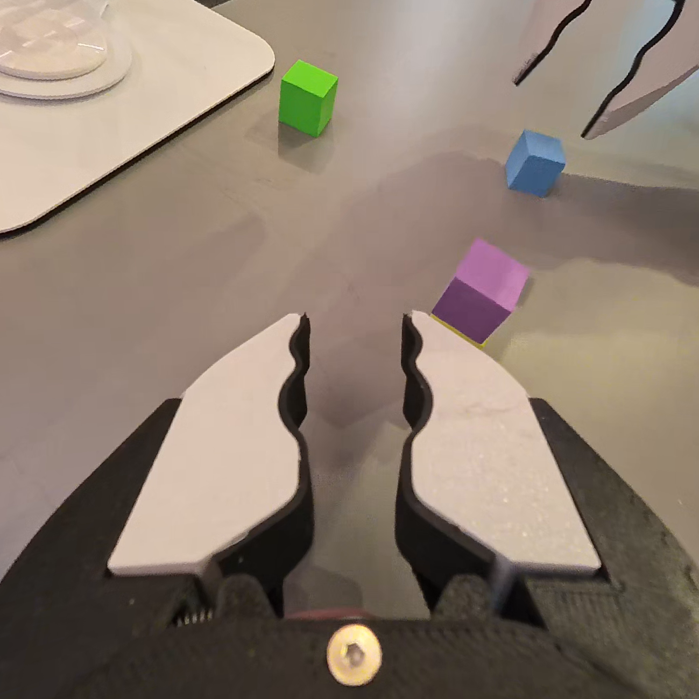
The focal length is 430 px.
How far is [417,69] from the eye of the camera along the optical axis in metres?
0.33

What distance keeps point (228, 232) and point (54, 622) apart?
0.599ft

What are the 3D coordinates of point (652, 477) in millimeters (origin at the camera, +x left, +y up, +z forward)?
(-139, -58, 195)

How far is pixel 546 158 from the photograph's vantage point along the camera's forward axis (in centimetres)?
25.8

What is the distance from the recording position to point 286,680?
0.153 feet

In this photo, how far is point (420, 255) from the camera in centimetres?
23.3

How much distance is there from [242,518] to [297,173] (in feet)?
0.71

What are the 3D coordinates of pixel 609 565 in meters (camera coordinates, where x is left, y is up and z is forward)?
(-0.037, -0.031, 0.061)

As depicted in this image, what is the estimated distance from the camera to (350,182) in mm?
249

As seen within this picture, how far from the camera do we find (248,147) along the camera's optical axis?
24.6 centimetres

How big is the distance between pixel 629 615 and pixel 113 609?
0.07 metres

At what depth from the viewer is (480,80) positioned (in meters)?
0.34

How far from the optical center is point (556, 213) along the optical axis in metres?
0.28

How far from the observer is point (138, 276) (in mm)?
190

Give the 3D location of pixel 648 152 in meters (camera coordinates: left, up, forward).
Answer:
(-0.237, 0.157, 0.340)
